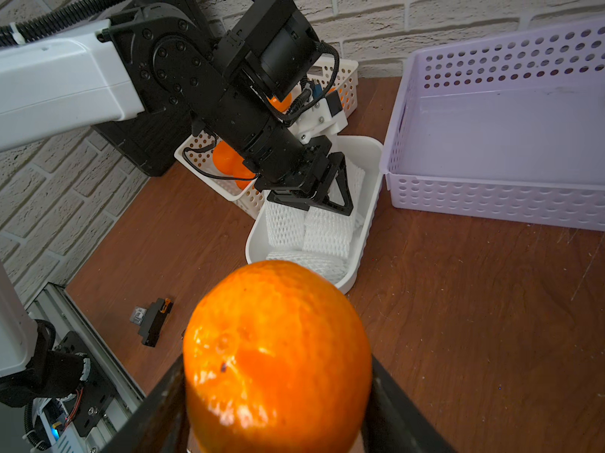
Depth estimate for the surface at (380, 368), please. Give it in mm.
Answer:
about 86mm
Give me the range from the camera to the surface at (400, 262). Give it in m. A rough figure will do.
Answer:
about 0.36m
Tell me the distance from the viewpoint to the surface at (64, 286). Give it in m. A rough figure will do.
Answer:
about 0.61m
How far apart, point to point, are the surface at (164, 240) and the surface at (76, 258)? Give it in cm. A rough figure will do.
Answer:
about 33cm
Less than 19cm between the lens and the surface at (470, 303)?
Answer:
no
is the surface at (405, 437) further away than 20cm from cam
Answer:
no
